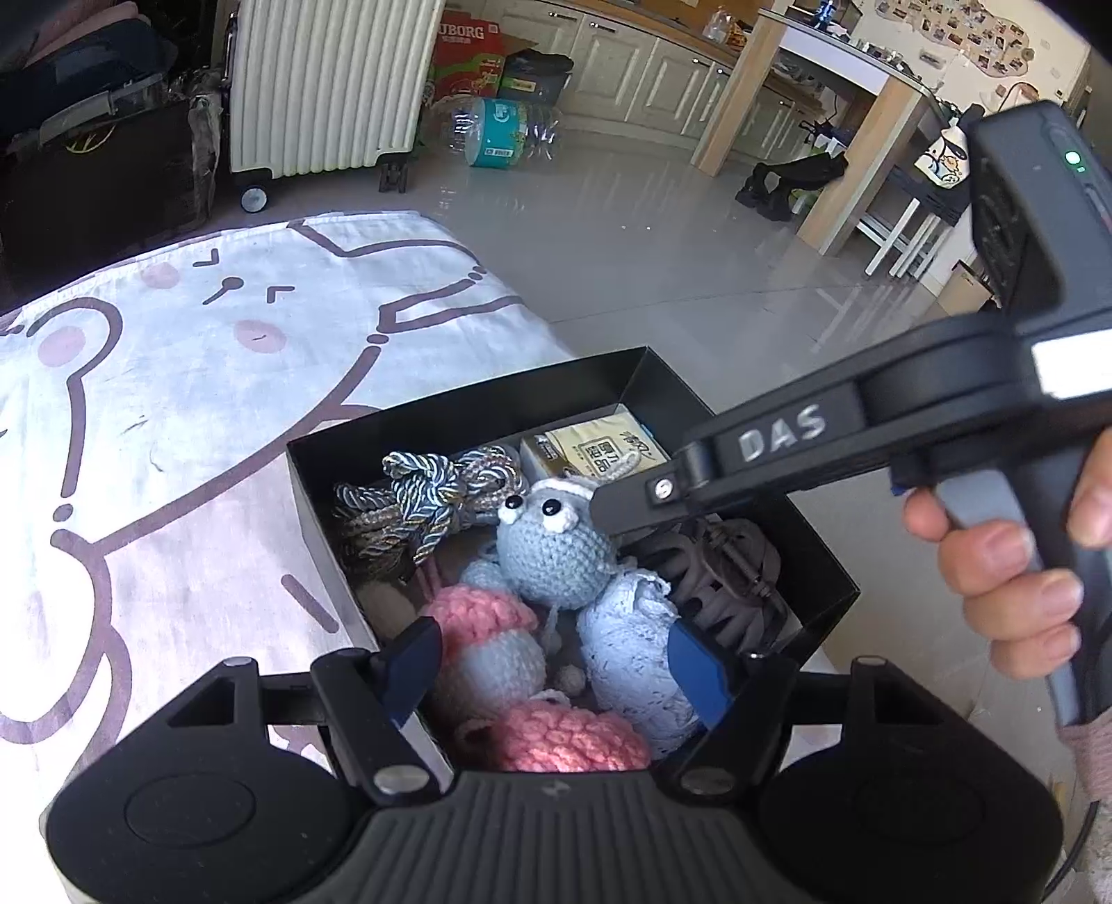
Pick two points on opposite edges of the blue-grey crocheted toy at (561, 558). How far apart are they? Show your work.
Actual size ≈ 5.3 cm
Endpoints: (499, 510), (602, 590)
Size in pixels = √((602 - 499)² + (590 - 510)²) = 130 px
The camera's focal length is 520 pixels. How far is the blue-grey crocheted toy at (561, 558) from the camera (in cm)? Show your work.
Distance = focal length × actual size / size in pixels = 520 × 5.3 / 130 = 21.2 cm
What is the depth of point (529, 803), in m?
0.06
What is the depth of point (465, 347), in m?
0.33
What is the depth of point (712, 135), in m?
1.47
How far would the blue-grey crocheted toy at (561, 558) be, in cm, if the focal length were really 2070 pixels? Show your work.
Distance = focal length × actual size / size in pixels = 2070 × 5.3 / 130 = 84.4 cm
